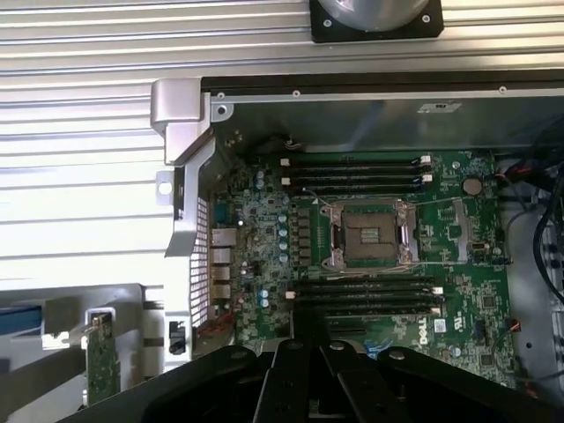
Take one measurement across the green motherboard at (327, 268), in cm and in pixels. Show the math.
Physical span ≈ 30.3 cm
Edge pixels: (212, 268), (505, 268)
Span in pixels = 505 − 212 = 293 px
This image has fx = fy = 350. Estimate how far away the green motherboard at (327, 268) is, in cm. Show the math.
Distance = focal length × physical span / span in pixels = 350 × 30.3 / 293 = 36.2 cm
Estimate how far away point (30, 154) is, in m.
0.40
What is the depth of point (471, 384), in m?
0.09
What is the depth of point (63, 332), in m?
0.35
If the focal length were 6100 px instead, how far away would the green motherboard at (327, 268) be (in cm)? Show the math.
Distance = focal length × physical span / span in pixels = 6100 × 30.3 / 293 = 630.8 cm
